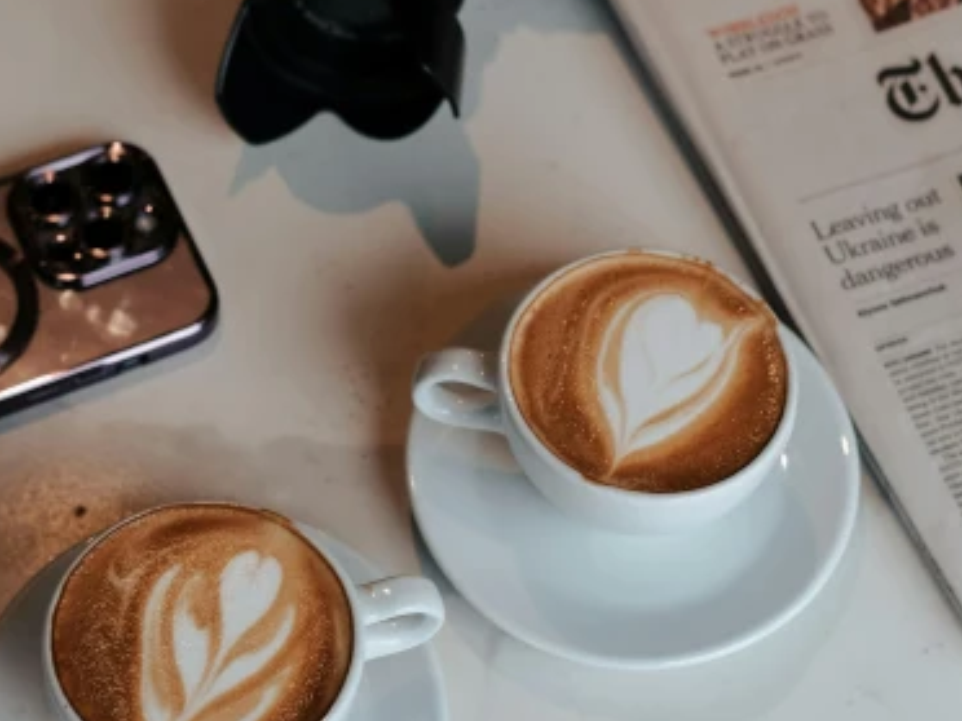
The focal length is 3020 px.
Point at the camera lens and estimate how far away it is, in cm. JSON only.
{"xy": [355, 6], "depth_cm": 101.6}
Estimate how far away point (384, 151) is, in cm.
104.9
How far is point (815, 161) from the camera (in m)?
1.053
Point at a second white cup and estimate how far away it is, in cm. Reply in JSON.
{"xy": [546, 471], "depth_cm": 91.7}
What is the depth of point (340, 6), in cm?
101.6
